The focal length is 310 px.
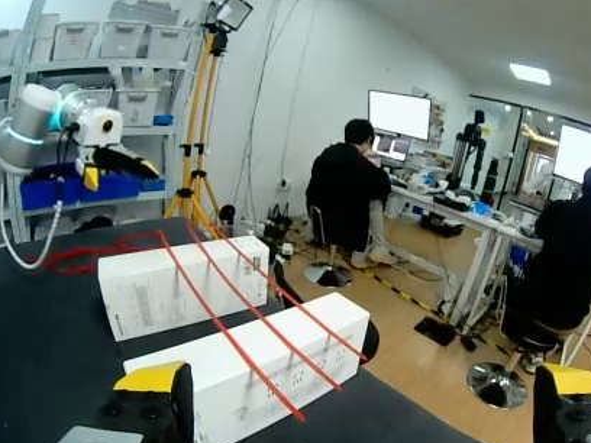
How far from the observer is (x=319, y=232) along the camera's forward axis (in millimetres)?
1976

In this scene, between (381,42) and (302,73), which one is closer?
(302,73)

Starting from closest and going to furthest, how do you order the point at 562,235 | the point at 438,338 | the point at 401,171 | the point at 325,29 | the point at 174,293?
1. the point at 174,293
2. the point at 562,235
3. the point at 438,338
4. the point at 401,171
5. the point at 325,29

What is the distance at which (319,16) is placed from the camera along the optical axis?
2.655 m

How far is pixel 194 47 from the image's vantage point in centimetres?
208.7

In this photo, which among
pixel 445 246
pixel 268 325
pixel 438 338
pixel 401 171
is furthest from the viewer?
pixel 445 246

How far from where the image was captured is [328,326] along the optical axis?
1.053 feet

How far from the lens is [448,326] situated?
169.6 centimetres

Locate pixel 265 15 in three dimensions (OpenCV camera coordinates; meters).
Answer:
(-0.379, -1.867, 2.335)

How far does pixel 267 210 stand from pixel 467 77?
179.52 inches

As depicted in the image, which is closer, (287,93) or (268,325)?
(268,325)

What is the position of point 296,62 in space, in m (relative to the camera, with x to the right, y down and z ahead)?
(-0.061, -1.544, 2.717)

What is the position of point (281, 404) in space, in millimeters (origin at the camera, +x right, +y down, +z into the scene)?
(-25, 201, 297)

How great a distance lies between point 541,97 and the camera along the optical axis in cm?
376.9

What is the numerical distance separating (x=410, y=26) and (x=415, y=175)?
2710mm

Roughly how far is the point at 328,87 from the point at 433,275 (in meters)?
2.190

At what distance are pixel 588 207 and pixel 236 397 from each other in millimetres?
1458

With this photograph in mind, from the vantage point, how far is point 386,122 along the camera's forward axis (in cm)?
245.4

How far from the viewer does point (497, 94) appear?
14.808 feet

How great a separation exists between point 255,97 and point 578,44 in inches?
129.27

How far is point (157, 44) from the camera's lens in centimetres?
144.8

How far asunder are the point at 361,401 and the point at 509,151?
5.742 metres
